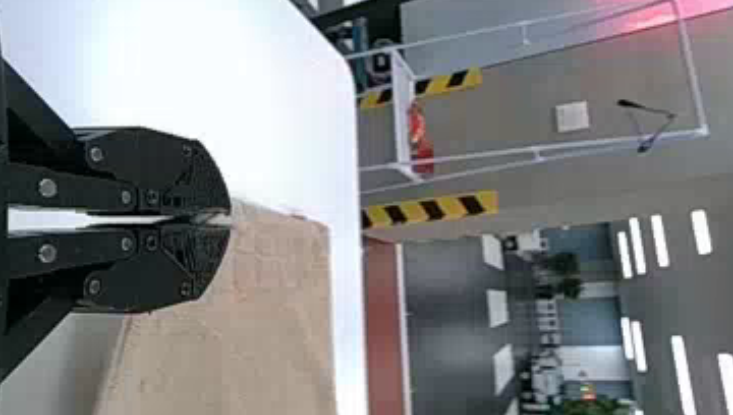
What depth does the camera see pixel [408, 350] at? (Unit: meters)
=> 3.149 meters
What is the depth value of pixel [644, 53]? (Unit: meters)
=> 1.846 meters
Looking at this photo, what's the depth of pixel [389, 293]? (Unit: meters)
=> 2.943 meters
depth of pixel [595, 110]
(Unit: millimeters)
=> 1885 millimeters
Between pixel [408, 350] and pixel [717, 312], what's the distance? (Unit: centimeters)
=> 435.9 centimeters
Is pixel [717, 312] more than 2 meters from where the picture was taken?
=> yep
